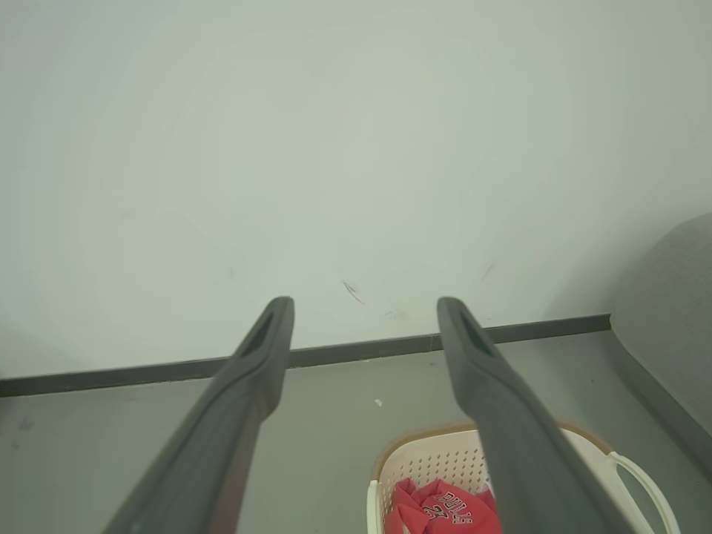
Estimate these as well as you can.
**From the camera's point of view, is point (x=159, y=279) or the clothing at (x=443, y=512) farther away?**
point (x=159, y=279)

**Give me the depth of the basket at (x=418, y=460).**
0.449 m

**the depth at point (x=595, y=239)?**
0.648 m

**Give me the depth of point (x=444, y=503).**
0.454 m

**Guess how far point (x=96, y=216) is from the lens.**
0.555 m

